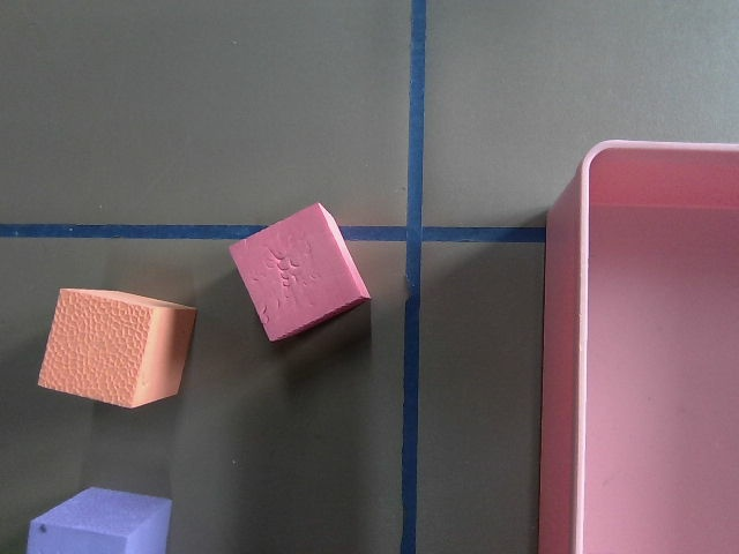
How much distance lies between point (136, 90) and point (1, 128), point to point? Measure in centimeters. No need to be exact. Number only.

11

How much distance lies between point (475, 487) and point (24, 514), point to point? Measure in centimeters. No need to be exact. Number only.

31

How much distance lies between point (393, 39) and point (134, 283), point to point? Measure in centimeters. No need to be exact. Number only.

25

